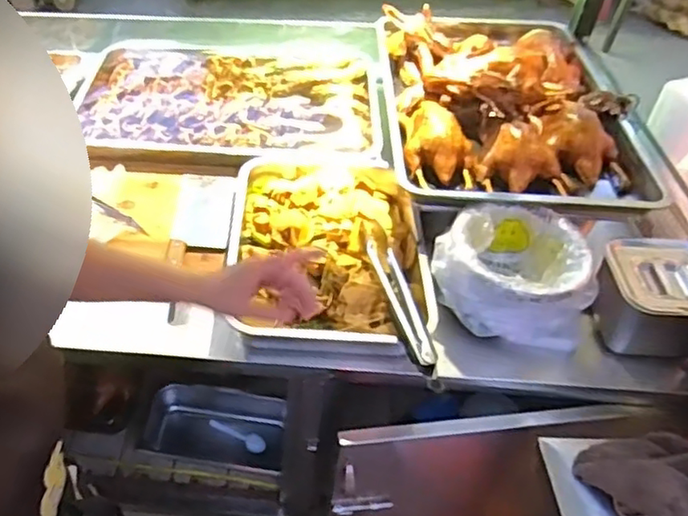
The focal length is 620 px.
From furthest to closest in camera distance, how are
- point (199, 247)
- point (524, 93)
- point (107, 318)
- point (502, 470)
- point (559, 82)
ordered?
point (502, 470), point (559, 82), point (524, 93), point (199, 247), point (107, 318)

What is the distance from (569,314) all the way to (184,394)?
0.842 meters

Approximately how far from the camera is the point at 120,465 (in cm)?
126.7

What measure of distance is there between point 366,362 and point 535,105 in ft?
1.824

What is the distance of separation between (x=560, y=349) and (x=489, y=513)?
59.7cm

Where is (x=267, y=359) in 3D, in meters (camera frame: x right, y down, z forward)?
(-0.112, 0.146, 0.897)

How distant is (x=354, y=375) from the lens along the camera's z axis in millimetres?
921

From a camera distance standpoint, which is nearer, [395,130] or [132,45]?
[395,130]

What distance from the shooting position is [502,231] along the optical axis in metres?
0.995

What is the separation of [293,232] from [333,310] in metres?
0.152

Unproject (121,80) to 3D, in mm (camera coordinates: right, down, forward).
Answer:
(-485, -388, 1296)

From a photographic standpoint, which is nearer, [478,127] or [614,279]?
[614,279]

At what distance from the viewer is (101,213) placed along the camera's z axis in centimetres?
100.1

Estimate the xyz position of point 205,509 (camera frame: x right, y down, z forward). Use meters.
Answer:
(-0.288, 0.520, 1.282)

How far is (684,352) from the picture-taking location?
3.120ft

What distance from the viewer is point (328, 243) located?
971mm

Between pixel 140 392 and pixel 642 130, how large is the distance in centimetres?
110.3

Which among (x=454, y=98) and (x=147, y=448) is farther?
(x=147, y=448)

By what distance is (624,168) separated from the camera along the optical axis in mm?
1086

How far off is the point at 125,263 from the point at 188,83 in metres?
0.803

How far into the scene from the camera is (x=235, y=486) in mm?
1279

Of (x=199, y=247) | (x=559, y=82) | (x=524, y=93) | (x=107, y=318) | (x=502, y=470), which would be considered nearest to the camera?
(x=107, y=318)

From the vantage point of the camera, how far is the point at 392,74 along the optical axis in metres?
1.225
